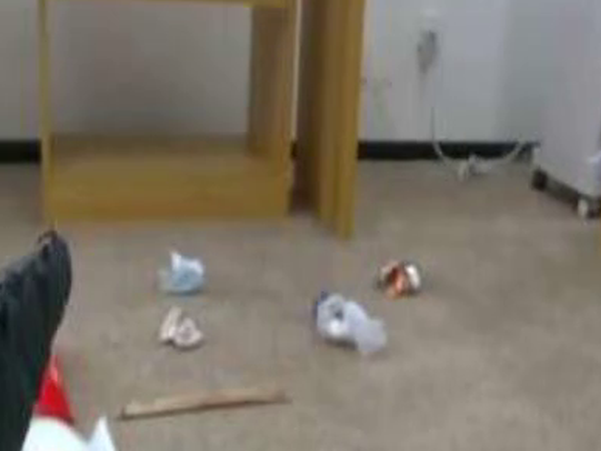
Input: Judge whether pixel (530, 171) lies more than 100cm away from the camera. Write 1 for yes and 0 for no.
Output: 1
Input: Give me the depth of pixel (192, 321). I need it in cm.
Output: It's about 131cm away.
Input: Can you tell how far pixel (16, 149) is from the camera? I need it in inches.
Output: Looks like 82in.
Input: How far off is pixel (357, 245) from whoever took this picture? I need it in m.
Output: Pixel (357, 245) sits about 1.72m away.
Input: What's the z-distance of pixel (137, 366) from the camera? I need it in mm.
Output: About 1164mm.
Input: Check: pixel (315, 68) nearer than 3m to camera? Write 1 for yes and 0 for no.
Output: 1
